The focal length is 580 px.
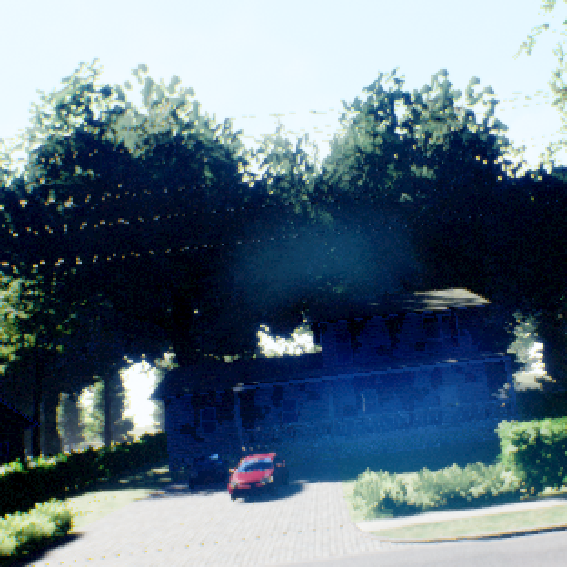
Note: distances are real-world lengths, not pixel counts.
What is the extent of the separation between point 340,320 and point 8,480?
65.1ft

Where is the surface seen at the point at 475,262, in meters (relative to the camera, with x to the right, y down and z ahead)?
(19.54, -1.99, 56.93)

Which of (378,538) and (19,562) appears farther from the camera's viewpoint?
(19,562)

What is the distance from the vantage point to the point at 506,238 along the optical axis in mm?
57824

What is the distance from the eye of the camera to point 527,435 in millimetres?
16428

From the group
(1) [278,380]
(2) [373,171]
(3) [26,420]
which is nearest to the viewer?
(1) [278,380]

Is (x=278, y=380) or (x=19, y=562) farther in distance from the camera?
(x=278, y=380)

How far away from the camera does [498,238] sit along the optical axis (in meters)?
60.2

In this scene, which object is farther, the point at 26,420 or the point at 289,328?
the point at 289,328

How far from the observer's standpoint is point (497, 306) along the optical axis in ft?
218

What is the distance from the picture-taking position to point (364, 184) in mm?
60037

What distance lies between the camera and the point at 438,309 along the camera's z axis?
3529 centimetres

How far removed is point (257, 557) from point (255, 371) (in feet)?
80.2

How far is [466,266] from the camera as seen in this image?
54134 mm

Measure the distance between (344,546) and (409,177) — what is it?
148 feet

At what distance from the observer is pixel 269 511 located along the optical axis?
67.3 ft

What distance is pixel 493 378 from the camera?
50861 millimetres

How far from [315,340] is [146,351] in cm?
2526

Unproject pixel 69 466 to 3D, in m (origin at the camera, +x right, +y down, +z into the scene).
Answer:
(-13.28, 11.75, 38.15)

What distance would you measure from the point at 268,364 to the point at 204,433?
6.50 meters

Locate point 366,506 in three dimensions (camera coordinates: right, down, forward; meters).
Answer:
(2.59, 6.86, 17.19)

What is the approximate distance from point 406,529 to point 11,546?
1134 cm

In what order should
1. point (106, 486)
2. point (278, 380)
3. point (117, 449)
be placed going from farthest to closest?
point (117, 449)
point (106, 486)
point (278, 380)
